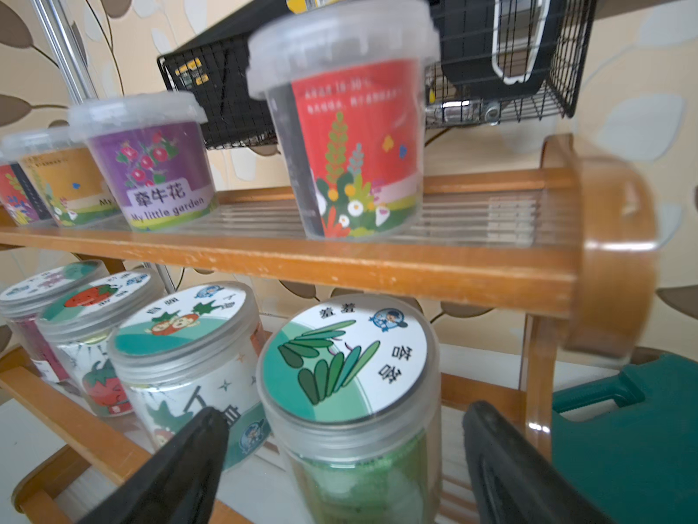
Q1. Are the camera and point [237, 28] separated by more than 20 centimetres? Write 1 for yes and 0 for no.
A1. 1

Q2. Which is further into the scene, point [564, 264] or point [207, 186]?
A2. point [207, 186]

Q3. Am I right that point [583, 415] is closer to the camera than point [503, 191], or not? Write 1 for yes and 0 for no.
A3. 0

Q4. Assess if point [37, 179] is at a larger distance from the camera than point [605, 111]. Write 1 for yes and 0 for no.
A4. 0

